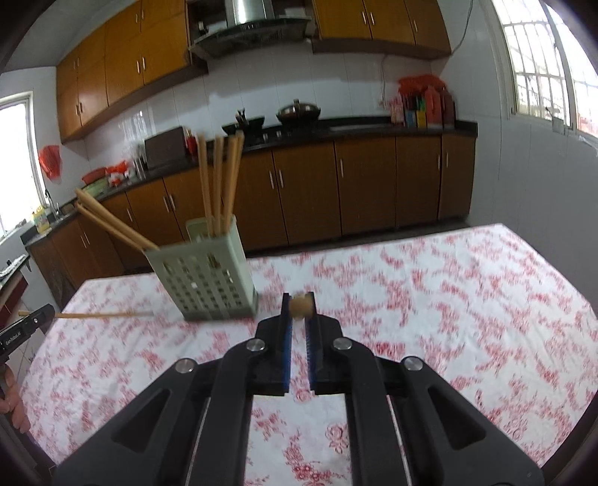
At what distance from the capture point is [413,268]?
0.375 m

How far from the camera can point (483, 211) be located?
1.382m

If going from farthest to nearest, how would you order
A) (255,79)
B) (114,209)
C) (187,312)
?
(255,79) → (114,209) → (187,312)

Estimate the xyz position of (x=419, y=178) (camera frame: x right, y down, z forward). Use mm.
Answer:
(851, -464, 1409)

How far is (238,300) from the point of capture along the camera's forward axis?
316 mm

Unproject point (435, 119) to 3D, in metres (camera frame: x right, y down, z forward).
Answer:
(1.073, -0.973, 1.356)

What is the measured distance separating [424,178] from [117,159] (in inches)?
109.56

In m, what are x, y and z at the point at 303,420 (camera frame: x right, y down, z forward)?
(0.005, 0.184, 0.189)

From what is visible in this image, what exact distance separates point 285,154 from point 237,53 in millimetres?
1126

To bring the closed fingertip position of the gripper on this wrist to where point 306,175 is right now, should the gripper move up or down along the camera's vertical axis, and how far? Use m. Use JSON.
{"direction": "up", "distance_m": 0.465}

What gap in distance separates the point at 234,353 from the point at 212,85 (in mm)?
2089

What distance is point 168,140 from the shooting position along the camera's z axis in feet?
5.341

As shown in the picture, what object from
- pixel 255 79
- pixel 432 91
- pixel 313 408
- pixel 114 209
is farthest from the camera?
pixel 255 79

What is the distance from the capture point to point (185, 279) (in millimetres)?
287

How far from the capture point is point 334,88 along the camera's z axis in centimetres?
156.9

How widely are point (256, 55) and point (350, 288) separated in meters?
1.968

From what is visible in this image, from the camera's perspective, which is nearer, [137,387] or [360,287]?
[137,387]

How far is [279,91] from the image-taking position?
1570mm

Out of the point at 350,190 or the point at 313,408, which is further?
the point at 350,190

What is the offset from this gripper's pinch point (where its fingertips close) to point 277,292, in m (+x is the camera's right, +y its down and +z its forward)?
(-0.035, 0.043, 0.247)

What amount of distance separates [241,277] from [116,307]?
0.342 m

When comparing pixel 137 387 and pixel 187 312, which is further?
pixel 187 312

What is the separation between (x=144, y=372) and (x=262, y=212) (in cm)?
131.2

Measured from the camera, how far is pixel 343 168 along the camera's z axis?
4.510 feet

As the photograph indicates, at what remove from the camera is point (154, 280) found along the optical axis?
43.5cm

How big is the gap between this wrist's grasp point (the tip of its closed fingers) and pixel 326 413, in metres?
0.157

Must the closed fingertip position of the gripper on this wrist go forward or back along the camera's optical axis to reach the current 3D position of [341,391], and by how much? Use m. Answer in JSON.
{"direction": "back", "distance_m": 0.062}
